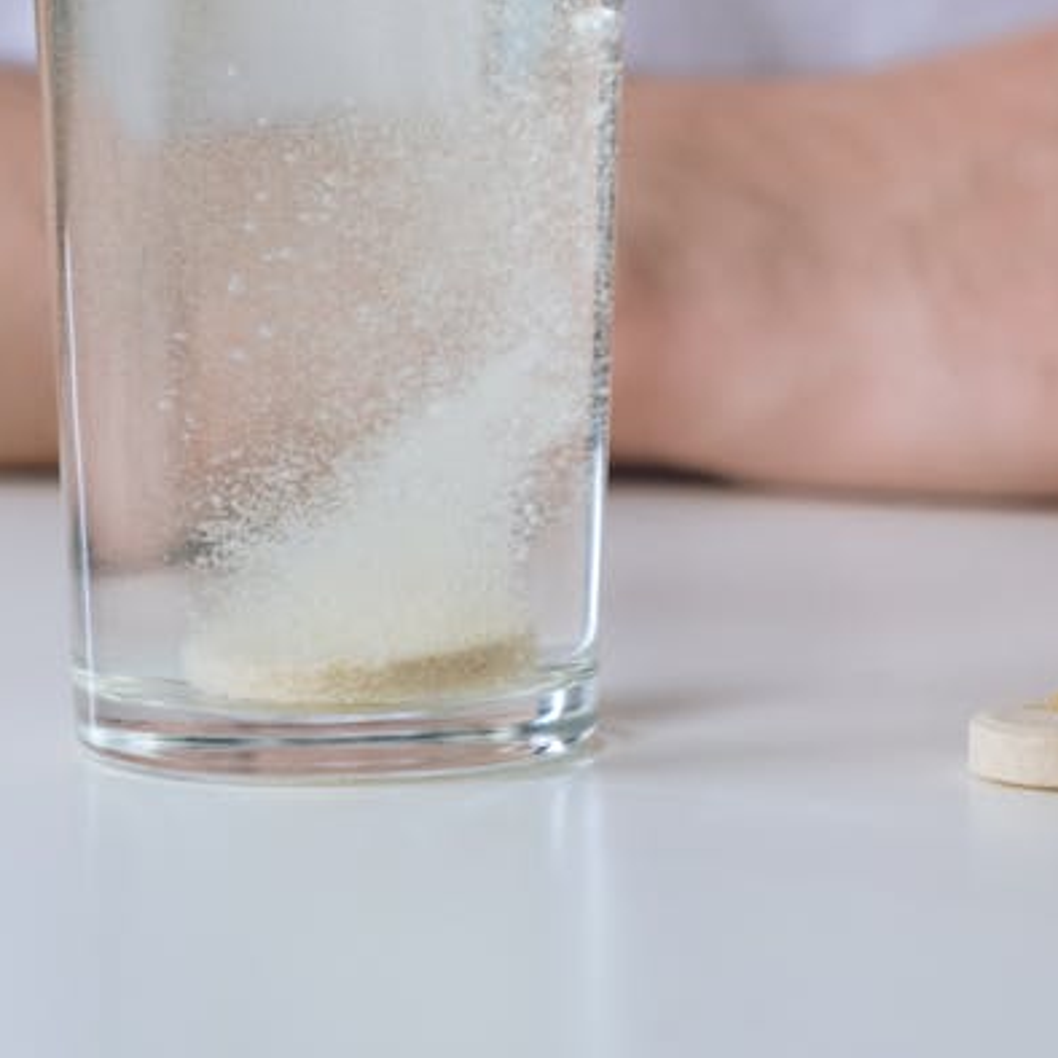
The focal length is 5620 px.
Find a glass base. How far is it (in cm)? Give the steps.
Location: (334, 737)
Edge pixels: (81, 737), (594, 731)
Apparent size = √((594 − 81)² + (737 − 731)²) = 513 px
True size ≈ 5.1 cm
Depth = focal length × true size ÷ apparent size = 5620 × 5.1 ÷ 513 = 55.9 cm
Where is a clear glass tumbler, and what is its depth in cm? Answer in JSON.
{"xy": [331, 108], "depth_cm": 54.5}
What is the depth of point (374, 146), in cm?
54.6
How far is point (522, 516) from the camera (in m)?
0.55
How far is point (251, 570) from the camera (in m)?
0.55
